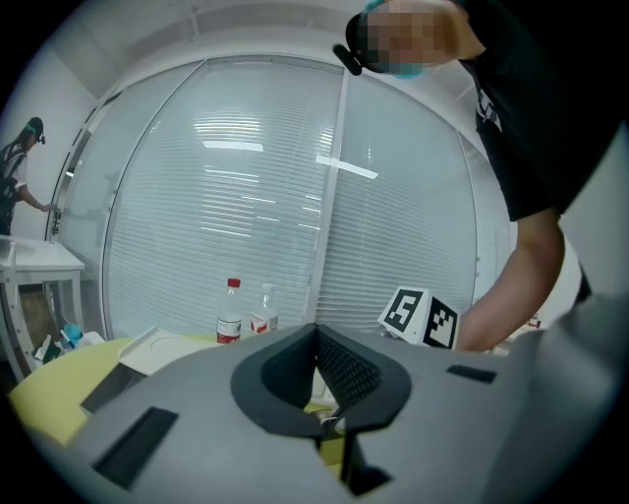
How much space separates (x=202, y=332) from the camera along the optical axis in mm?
482

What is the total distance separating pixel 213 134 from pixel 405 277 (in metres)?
1.151

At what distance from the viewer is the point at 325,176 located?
1.953 ft

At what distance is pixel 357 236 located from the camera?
23.81 inches

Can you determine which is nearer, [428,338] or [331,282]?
[428,338]

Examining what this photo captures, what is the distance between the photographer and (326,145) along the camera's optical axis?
604 mm

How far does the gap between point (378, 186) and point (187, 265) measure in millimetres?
902

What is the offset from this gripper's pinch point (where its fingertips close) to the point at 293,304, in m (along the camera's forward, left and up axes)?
(0.435, 0.090, -0.148)

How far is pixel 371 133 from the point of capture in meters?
0.655

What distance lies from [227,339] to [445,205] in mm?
1205

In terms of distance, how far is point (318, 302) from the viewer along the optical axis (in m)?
0.563

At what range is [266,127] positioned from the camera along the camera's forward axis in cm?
56.3

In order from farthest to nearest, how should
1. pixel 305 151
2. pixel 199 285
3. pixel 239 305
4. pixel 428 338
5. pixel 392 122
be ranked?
1. pixel 392 122
2. pixel 305 151
3. pixel 199 285
4. pixel 239 305
5. pixel 428 338

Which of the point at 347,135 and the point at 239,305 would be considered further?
the point at 347,135

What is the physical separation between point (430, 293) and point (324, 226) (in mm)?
466

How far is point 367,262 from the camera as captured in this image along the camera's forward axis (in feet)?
1.992

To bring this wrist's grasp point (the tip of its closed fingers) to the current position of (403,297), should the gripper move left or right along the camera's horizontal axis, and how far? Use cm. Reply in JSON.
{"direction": "right", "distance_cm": 10.8}

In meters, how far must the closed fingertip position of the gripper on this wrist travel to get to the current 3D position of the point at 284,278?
0.454

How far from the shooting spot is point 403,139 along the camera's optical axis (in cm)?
69.1

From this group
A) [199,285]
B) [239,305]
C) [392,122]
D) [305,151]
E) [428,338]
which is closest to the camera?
[428,338]

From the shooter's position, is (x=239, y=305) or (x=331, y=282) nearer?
(x=239, y=305)

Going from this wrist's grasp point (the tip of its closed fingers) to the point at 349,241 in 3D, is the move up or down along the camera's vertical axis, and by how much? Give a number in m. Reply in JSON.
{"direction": "up", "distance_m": 0.096}

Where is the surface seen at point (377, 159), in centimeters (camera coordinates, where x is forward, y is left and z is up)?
(64.8, -31.9, 46.6)

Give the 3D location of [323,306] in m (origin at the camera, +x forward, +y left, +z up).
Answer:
(0.567, -0.036, -0.217)

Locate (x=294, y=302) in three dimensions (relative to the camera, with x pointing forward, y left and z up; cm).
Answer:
(54.6, 7.8, -19.4)

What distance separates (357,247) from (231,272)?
1.664 feet

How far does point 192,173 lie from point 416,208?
108.6 cm
